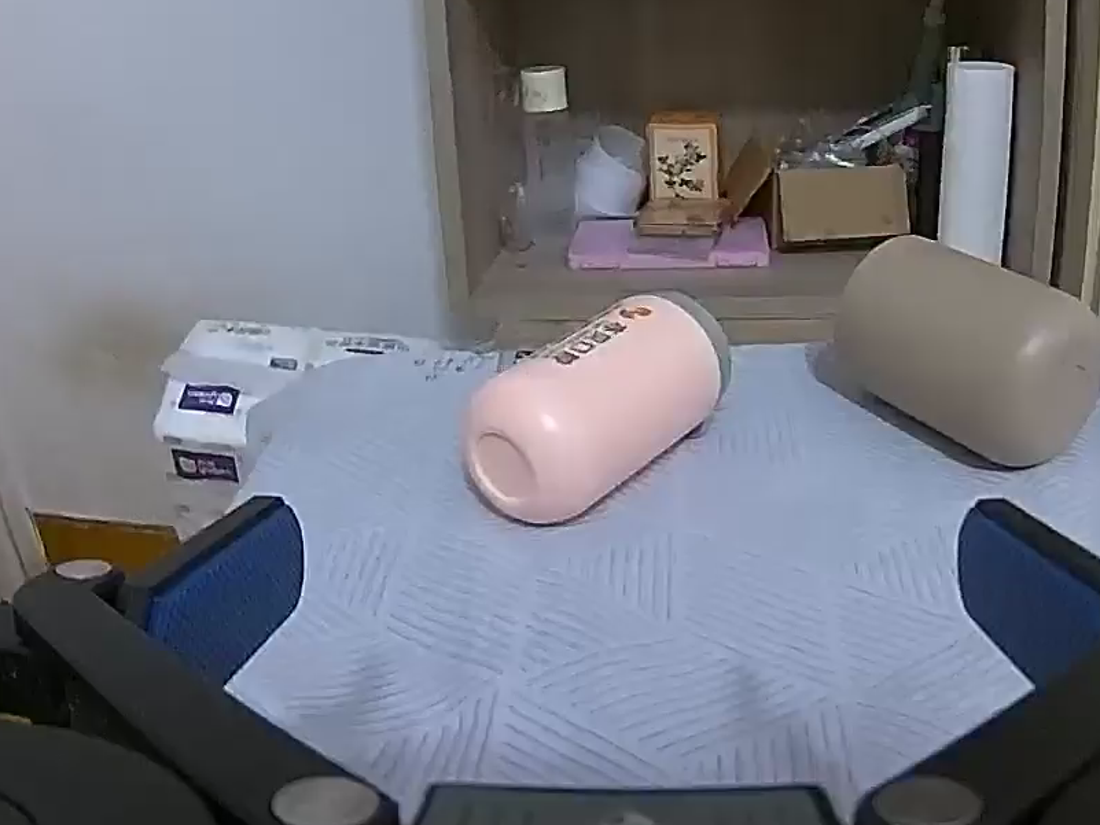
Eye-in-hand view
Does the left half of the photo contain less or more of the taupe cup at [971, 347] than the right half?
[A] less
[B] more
[A] less

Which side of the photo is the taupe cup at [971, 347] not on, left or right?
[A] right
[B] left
[B] left

